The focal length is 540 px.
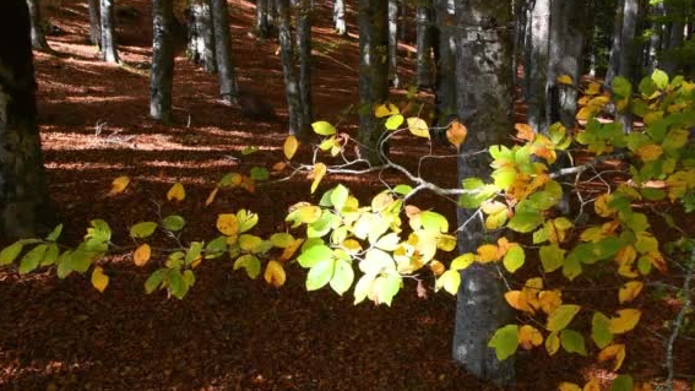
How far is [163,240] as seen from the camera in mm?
6432

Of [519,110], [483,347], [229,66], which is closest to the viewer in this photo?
[483,347]

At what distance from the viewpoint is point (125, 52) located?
22058mm

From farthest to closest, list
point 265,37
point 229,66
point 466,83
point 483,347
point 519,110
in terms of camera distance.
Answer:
point 265,37 > point 519,110 > point 229,66 > point 483,347 > point 466,83

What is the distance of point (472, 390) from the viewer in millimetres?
5079

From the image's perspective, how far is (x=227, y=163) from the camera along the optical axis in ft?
30.5

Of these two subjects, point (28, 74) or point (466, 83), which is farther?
point (28, 74)

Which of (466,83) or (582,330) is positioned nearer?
(466,83)

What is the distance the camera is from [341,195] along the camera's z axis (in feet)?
6.28

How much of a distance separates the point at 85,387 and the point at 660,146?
444 cm

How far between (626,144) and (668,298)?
660 centimetres

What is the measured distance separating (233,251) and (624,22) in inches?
634

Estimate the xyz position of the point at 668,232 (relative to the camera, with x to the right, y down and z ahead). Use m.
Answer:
(5.83, 0.67, 9.84)

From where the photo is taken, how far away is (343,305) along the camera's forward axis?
618 centimetres

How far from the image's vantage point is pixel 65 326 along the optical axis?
16.2 ft

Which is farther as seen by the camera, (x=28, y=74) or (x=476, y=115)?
(x=28, y=74)

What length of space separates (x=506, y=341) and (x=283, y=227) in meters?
5.55

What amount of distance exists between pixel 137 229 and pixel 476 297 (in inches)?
136

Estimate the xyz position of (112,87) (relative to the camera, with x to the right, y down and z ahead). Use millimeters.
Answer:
(-6689, -3064, 15162)

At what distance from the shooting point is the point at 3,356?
14.6ft

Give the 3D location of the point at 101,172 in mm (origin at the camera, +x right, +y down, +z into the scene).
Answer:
(-3634, -343, 7864)

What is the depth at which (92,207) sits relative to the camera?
21.8ft

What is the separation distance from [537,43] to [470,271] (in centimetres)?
660
